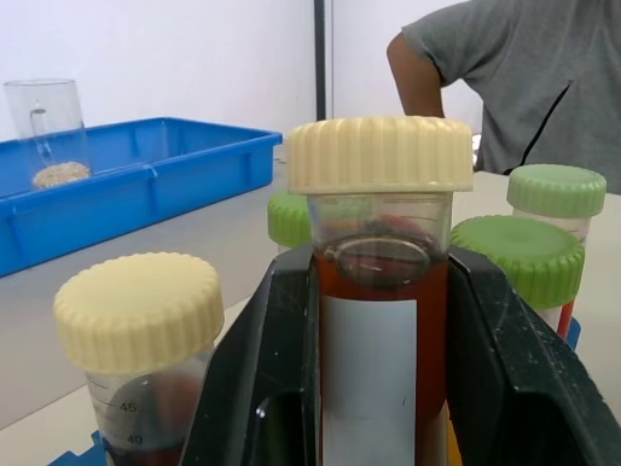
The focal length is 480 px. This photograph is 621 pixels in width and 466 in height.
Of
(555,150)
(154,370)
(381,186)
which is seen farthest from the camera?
(555,150)

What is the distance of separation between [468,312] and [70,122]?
1.674ft

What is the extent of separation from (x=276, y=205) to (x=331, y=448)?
0.099 m

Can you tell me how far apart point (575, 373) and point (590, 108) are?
820 mm

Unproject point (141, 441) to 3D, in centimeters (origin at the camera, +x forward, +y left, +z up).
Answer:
(11.6, 4.1, -5.0)

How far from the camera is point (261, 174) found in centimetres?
55.8

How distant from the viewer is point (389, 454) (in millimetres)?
78

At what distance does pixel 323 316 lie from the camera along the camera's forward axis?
80 millimetres

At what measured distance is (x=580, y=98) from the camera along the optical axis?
736 millimetres

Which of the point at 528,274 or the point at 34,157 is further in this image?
the point at 34,157

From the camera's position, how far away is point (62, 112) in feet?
1.581

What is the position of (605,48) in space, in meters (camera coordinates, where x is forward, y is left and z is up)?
(0.705, -0.455, 0.285)

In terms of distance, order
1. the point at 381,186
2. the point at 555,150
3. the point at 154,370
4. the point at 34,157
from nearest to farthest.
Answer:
the point at 381,186, the point at 154,370, the point at 34,157, the point at 555,150

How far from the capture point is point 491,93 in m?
0.808

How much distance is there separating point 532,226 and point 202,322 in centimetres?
9.8

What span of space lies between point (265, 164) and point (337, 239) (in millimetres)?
491

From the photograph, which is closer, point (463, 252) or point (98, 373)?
point (463, 252)

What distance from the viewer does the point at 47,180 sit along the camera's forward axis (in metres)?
0.500

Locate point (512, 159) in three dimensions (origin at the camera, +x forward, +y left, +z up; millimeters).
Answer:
(839, -364, 132)

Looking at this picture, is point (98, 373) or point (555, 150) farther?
point (555, 150)

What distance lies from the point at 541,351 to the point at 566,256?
0.072 metres

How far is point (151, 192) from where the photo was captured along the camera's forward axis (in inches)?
17.23

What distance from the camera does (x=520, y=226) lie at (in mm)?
139
